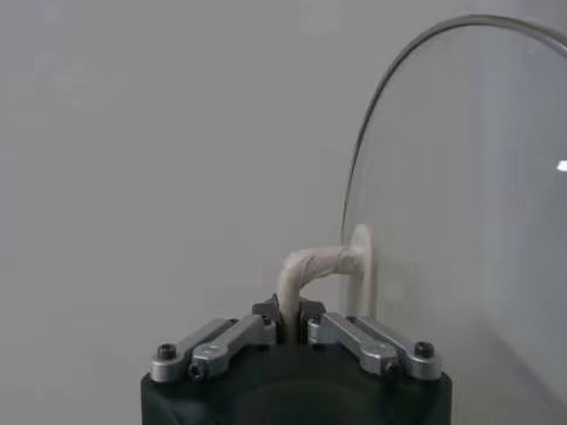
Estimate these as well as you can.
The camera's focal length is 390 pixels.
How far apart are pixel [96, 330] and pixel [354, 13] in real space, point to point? Roughly 60.1 cm
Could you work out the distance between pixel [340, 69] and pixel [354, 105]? Roughly 5.2 cm
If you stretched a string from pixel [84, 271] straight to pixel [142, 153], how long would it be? Roughly 20.9 cm
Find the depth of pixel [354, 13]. Roughly 50.9 cm
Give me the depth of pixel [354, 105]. Roughly 53.1 cm
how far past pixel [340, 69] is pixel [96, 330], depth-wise Roughly 8.3 cm
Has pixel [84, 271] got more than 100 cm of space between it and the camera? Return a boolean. False
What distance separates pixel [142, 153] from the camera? Roughly 54.7 cm
